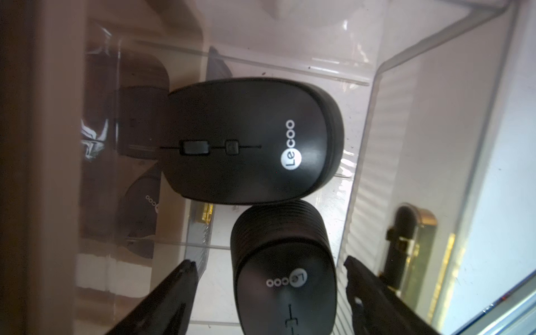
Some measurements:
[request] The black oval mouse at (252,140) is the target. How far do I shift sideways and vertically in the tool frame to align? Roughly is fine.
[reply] Left: 1 cm, then up: 6 cm.
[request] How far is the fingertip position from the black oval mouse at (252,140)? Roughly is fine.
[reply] 6 cm.
